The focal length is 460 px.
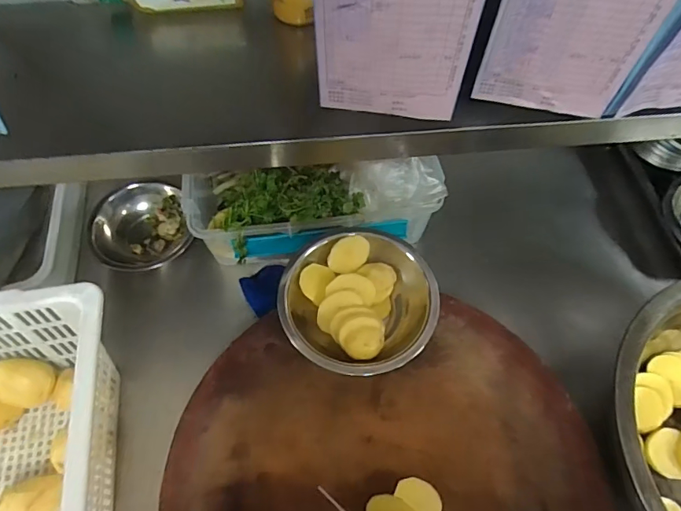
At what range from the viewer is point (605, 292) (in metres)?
0.743

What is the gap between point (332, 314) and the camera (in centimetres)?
57.7

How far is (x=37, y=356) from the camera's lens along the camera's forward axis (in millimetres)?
597

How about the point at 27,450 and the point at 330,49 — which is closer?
the point at 330,49

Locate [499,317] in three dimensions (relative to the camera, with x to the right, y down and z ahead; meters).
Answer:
(0.259, 0.102, 0.751)

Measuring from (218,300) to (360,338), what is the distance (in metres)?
0.320

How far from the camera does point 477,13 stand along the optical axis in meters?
0.359

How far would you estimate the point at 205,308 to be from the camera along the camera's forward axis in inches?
30.09

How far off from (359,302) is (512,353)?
20.6cm

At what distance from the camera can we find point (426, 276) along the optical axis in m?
0.580

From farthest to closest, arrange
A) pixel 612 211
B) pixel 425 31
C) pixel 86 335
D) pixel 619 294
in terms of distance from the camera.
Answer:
pixel 612 211
pixel 619 294
pixel 86 335
pixel 425 31

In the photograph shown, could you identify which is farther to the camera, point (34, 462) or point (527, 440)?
point (34, 462)

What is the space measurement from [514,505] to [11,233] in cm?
72.9

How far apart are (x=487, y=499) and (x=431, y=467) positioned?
0.066 meters

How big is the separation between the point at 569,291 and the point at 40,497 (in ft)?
2.577

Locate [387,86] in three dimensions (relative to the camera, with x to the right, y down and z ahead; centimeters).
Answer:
(4.4, -15.8, 43.1)

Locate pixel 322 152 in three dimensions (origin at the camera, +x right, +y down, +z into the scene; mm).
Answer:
(-27, -155, 697)

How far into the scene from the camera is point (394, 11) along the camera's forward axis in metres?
0.366

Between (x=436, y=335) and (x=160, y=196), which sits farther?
(x=160, y=196)

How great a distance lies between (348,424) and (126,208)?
1.608 feet

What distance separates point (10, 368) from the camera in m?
0.571

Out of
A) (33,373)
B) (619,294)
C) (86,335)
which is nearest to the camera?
(86,335)

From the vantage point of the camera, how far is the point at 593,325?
0.746 meters
